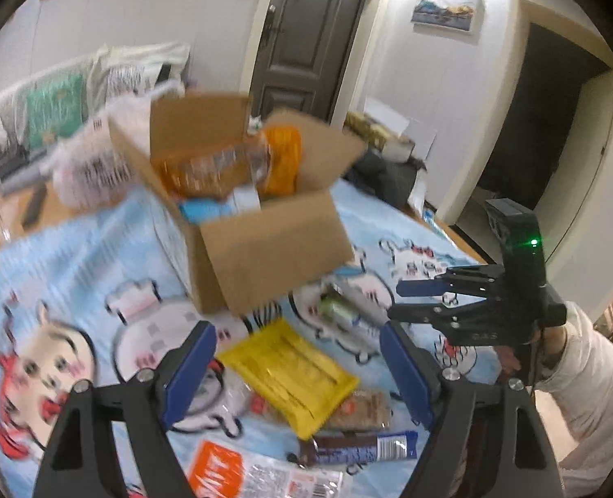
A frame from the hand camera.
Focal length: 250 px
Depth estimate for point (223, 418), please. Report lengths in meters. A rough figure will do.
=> approx. 0.16 m
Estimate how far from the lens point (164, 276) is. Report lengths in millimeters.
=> approx. 254 mm
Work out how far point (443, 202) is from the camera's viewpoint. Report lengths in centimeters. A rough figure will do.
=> approx. 161 cm
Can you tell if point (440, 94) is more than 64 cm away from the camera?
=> yes
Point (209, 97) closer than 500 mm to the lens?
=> yes
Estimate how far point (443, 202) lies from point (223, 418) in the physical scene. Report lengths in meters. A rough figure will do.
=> approx. 1.86 m
